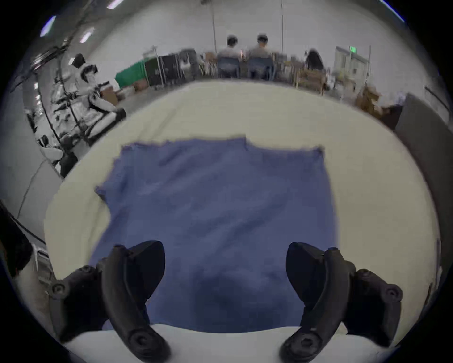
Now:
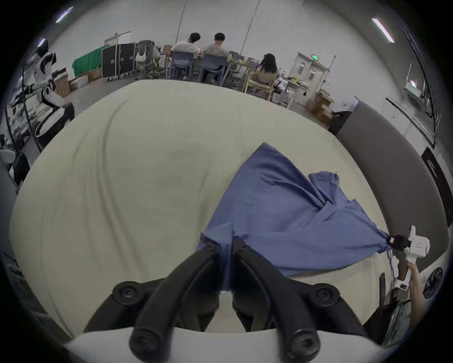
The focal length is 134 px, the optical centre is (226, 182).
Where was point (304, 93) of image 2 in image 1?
[353, 89]
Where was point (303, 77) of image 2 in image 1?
[347, 71]
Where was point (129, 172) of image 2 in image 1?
[225, 159]
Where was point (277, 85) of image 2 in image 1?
[326, 82]
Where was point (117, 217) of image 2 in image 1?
[217, 215]
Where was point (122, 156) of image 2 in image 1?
[210, 142]
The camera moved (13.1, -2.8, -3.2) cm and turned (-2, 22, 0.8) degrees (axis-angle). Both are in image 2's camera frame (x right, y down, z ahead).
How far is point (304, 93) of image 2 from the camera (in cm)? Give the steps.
Match in image 1: (353, 89)
Lens distortion: too large to triangulate
Depth by eye ~ 234.9 cm
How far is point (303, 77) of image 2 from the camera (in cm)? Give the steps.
Match in image 1: (347, 71)
Lens distortion: too large to triangulate
Depth by eye ~ 395.7 cm
